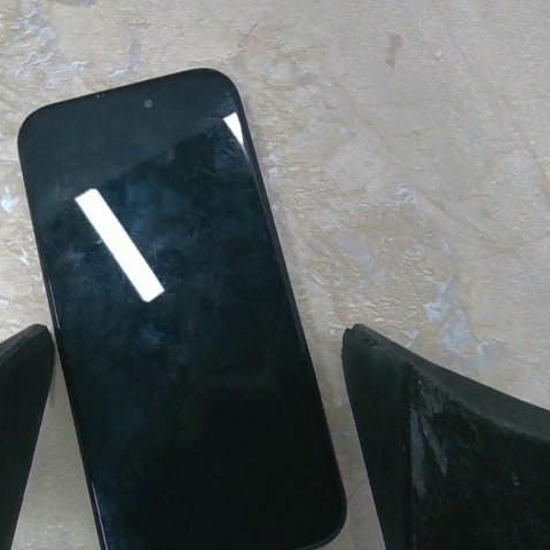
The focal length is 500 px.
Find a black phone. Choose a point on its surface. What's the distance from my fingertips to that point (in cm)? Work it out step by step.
Where the fingertips would meet: at (197, 334), depth ≈ 15.0 cm
Black phone: at (198, 415), depth ≈ 14.5 cm
Forward = object depth − fingertip depth = 14.5 − 15.0 = -0.5 cm
Right of the fingertips ≈ 0.0 cm
Down from the fingertips ≈ 2.3 cm
Distance = √(forward² + right² + down²) = √((-0.5)² + 0.0² + 2.3²) = 2.4 cm
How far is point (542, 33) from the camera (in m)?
0.168
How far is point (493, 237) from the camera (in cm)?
15.8
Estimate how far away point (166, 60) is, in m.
0.167
